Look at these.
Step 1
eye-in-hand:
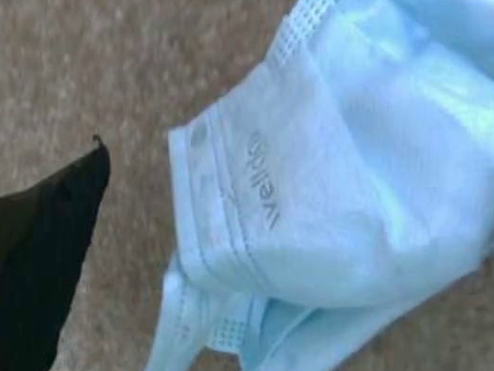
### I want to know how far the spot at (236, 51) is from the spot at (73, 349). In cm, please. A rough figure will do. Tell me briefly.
Just about 10 centimetres.

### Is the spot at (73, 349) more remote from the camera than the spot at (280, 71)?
Yep

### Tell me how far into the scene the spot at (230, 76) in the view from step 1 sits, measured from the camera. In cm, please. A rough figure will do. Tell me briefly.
14 centimetres, roughly.

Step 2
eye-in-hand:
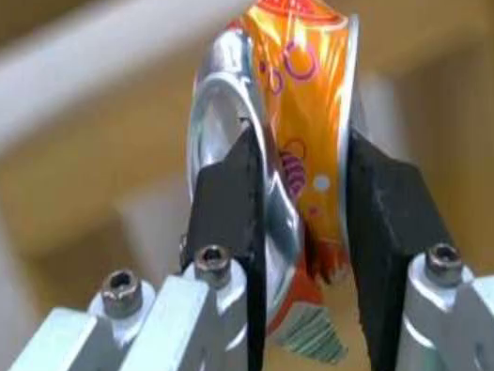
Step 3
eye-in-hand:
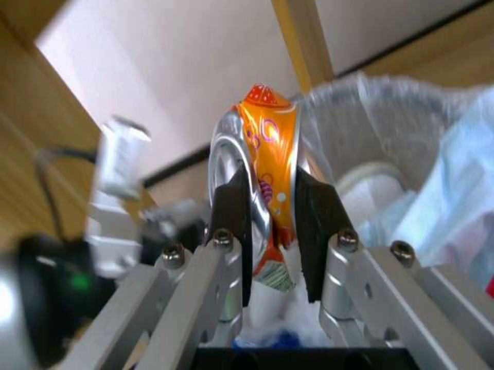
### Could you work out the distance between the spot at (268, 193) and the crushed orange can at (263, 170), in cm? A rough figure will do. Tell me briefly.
I'd say 1 centimetre.

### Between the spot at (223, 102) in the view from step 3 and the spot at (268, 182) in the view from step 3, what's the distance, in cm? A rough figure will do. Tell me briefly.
About 90 centimetres, straight-line.

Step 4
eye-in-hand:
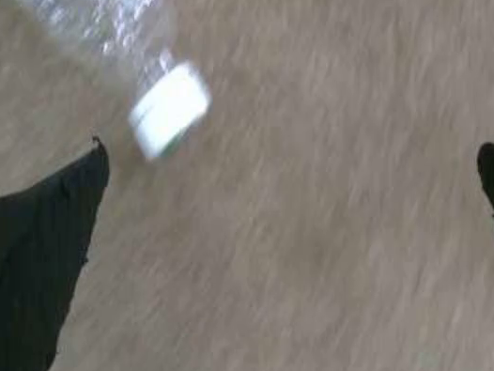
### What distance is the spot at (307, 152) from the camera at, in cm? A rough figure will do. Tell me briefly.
It's about 18 centimetres away.

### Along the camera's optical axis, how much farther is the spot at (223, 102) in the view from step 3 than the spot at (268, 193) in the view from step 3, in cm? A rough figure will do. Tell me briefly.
86 centimetres more distance.

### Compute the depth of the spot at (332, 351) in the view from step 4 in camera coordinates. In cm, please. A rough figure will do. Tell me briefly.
I'd say 18 centimetres.

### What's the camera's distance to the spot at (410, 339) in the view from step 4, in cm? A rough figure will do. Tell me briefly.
Its depth is about 18 centimetres.

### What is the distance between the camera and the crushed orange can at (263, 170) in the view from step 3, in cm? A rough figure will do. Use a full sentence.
The crushed orange can at (263, 170) in the view from step 3 sits about 13 centimetres away.

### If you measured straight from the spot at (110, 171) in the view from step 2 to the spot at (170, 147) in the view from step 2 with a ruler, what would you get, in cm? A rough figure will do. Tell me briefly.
I get 6 centimetres.

